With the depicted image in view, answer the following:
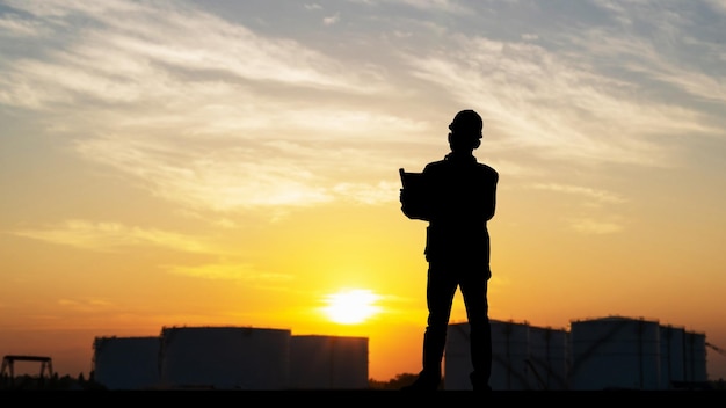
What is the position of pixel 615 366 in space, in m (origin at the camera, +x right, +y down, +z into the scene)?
(15.17, 9.80, 67.19)

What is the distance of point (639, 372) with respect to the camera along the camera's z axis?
66438 millimetres

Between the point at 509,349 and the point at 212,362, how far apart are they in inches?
783

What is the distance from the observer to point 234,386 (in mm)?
68062

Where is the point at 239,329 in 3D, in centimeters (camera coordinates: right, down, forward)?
(-777, 792, 7031)

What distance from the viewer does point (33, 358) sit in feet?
227

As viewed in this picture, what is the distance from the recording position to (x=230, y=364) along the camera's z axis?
69938mm

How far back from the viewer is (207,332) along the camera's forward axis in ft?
235

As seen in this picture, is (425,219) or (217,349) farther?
(217,349)

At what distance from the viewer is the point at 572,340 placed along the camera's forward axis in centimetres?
7025

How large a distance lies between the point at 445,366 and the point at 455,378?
183 centimetres

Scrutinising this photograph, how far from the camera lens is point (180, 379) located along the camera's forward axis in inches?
2783

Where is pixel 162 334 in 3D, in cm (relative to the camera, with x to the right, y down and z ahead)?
(-1347, 879, 7525)

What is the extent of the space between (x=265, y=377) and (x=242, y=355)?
6.44 feet

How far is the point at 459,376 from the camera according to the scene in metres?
72.6

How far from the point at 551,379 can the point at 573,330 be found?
384 inches

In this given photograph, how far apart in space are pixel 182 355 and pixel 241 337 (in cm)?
434

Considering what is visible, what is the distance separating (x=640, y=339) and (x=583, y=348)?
11.5ft

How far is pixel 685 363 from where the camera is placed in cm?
7906

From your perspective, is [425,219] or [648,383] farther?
[648,383]
